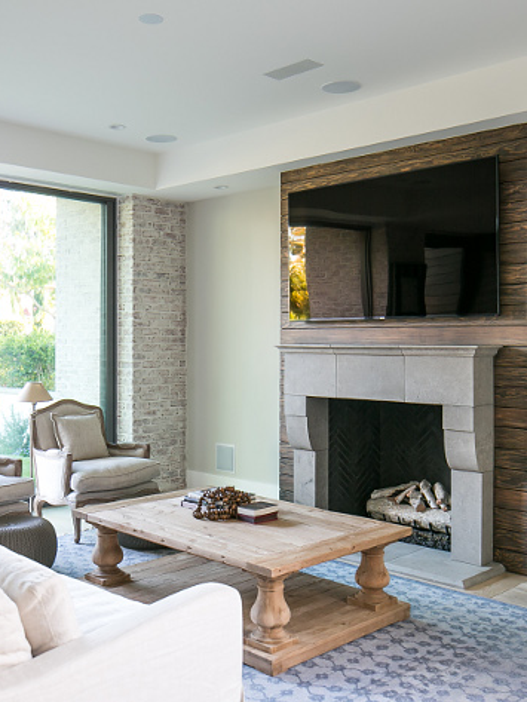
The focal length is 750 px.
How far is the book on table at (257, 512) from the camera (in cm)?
388.5
